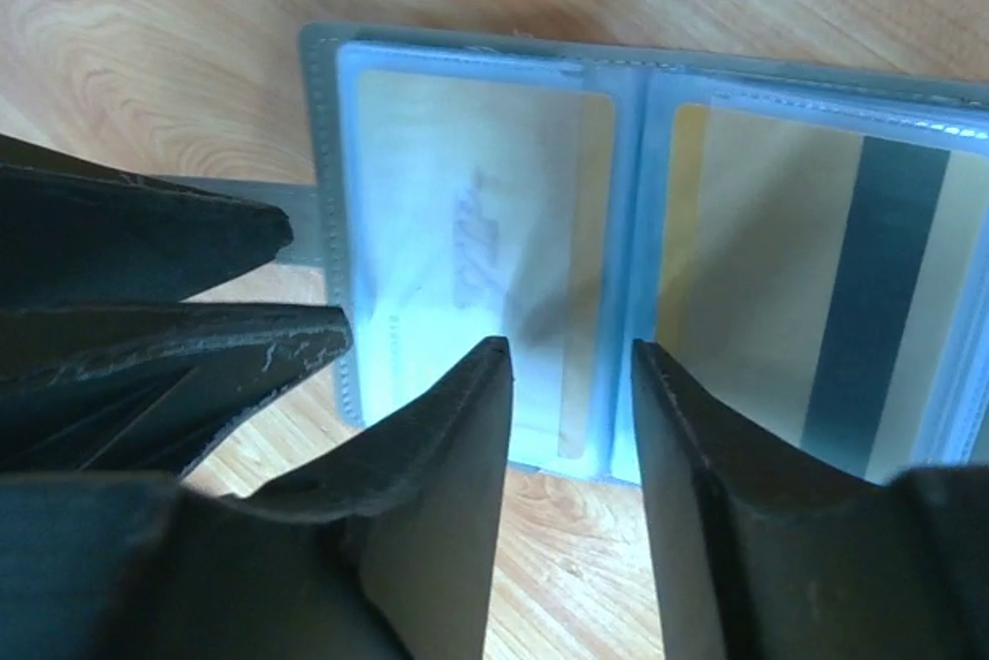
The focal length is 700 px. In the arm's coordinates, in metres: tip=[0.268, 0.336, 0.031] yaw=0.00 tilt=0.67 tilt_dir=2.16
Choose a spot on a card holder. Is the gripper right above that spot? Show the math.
Card holder: pixel (589, 198)
Going straight down, the gripper lands at: (561, 345)
Gap right in the picture ≈ 0.007 m
Gap up in the picture ≈ 0.034 m
Picture right, in the arm's axes = (cos(yaw), sin(yaw)) = (cos(0.00), sin(0.00)) = (1.000, 0.000)
Picture up, in the arm's axes = (-sin(yaw), cos(yaw)) = (0.000, 1.000)
Move = gap right × picture right + gap up × picture up = 0.007 × (1.000, 0.000) + 0.034 × (0.000, 1.000) = (0.007, 0.034) m
Goal = tip + move = (0.268, 0.336) + (0.007, 0.034) = (0.275, 0.370) m
Distance to move = √(0.007² + 0.034²) = 0.035 m
Lined up (within 0.02 m)? 0.035 ≥ 0.02, so no
